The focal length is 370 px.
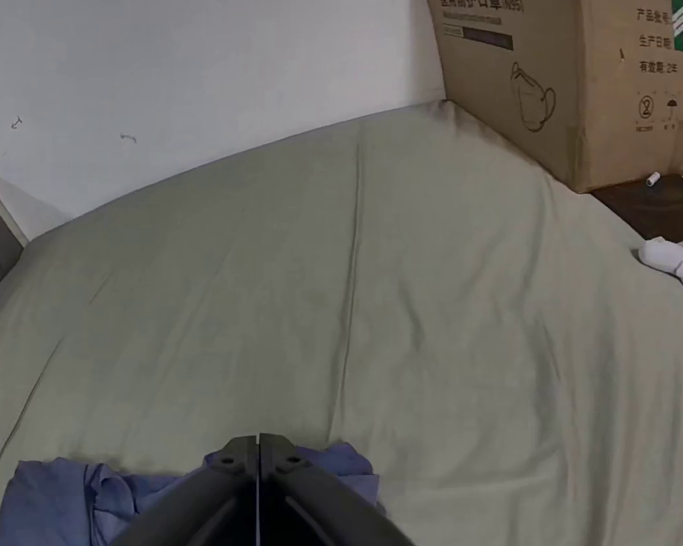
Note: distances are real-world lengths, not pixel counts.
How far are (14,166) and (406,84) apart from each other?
126.4 centimetres

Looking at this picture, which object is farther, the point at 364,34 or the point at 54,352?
the point at 364,34

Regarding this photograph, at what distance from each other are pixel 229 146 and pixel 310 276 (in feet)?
2.215

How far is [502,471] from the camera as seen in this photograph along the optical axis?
266mm

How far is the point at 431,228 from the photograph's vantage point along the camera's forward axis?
53.1 centimetres

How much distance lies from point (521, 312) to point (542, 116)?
405mm

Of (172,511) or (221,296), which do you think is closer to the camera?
(172,511)

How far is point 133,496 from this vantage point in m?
0.276

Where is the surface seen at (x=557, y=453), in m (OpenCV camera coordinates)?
(0.194, 0.147, 0.264)

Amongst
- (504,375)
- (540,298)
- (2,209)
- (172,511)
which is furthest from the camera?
(2,209)

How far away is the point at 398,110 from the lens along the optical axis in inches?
38.74

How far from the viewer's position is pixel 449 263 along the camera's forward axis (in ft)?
1.536

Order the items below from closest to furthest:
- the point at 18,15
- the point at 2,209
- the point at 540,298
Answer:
the point at 540,298 < the point at 18,15 < the point at 2,209

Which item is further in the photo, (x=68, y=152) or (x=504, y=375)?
(x=68, y=152)

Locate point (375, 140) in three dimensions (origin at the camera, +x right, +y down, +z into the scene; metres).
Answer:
(0.087, -0.303, 0.828)

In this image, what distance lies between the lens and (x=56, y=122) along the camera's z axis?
0.813m

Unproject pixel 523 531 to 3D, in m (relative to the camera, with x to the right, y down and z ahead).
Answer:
(0.154, 0.192, 0.223)

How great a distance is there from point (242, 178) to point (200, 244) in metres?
0.259

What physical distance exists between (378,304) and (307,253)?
0.155 metres

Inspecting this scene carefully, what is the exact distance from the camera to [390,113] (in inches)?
38.20

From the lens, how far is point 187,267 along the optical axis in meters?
0.583

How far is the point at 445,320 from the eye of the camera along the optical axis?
399 millimetres

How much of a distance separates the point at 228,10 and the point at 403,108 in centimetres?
53.8
